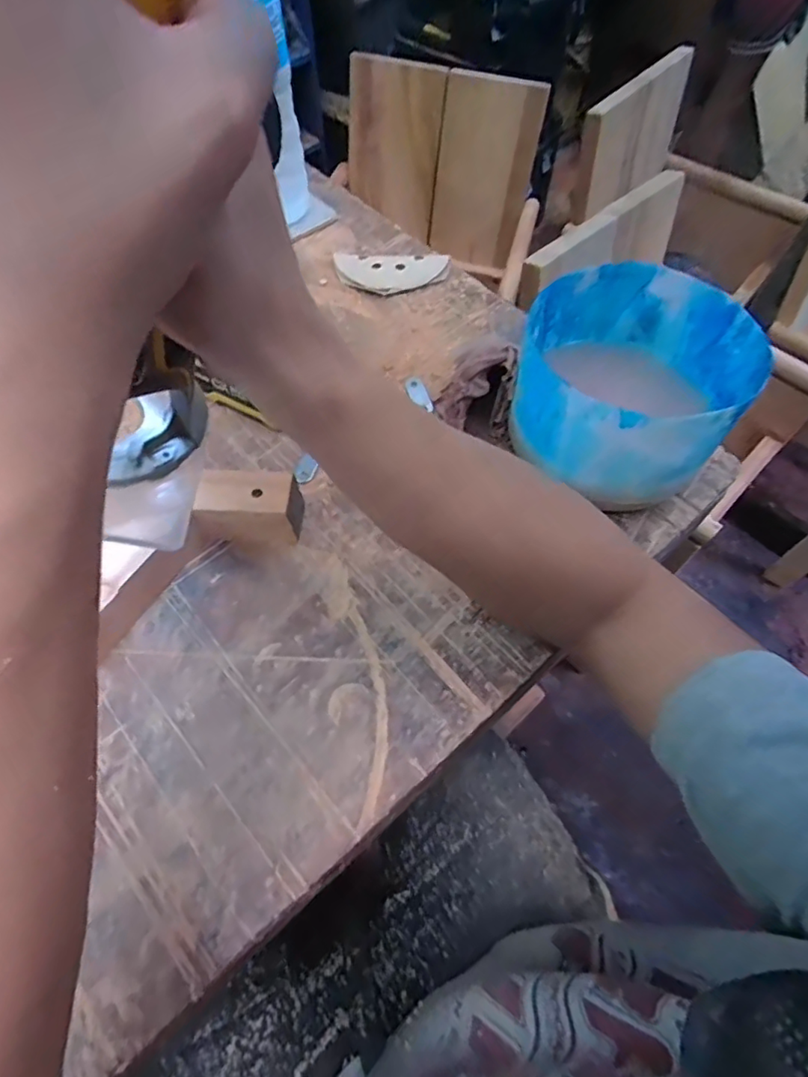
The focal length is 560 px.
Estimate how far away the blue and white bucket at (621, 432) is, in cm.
40.5
